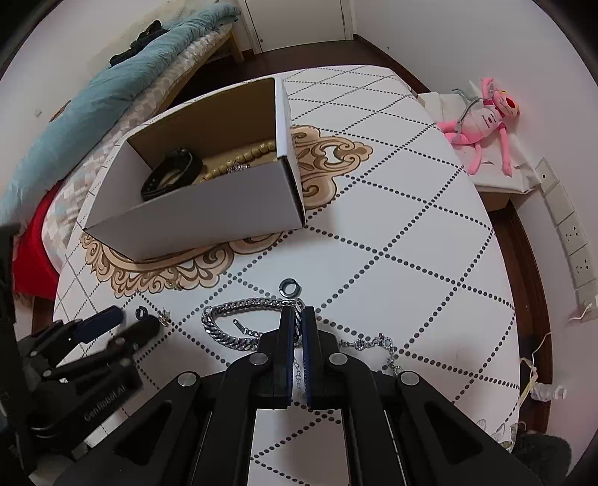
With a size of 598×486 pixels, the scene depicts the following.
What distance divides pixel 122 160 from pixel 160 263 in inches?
4.69

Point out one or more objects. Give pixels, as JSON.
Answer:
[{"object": "thin silver chain", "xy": [377, 341]}, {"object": "pink plush toy", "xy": [481, 123]}, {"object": "silver chain bracelet", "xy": [232, 329]}, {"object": "teal blanket", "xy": [112, 97]}]

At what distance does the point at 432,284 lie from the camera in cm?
13.6

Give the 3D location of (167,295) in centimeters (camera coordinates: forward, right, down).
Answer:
(16.7, -10.8, 3.5)

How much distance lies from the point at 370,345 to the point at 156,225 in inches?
6.50

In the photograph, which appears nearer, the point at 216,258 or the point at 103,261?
the point at 216,258

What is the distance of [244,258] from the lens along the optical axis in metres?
0.168

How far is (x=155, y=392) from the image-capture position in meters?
0.135

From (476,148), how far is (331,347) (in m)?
0.734

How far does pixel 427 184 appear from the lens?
0.166 meters

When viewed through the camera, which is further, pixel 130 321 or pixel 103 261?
pixel 103 261

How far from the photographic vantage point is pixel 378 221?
161 mm

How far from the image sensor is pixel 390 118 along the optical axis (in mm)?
207

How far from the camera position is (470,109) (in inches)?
17.19

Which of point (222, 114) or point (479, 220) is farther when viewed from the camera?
point (222, 114)

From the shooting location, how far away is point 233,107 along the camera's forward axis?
0.580 feet

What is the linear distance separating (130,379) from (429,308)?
0.185 metres

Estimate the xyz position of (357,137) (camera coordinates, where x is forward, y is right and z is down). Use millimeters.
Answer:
(200, 58, -114)
